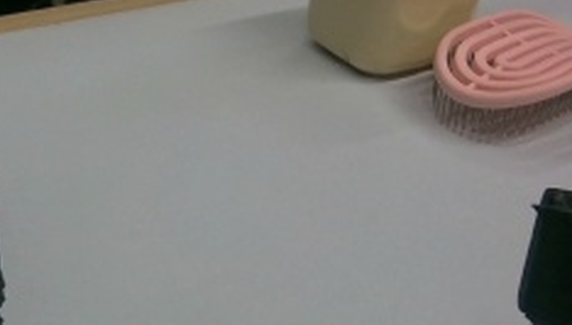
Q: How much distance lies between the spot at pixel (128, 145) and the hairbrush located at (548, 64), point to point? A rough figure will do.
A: 0.22 m
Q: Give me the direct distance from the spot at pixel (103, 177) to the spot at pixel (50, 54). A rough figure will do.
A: 0.15 m
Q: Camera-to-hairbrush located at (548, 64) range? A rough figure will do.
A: 0.29 m
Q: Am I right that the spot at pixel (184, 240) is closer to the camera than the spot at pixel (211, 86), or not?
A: Yes
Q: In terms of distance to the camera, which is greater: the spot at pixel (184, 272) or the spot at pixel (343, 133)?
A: The spot at pixel (343, 133)
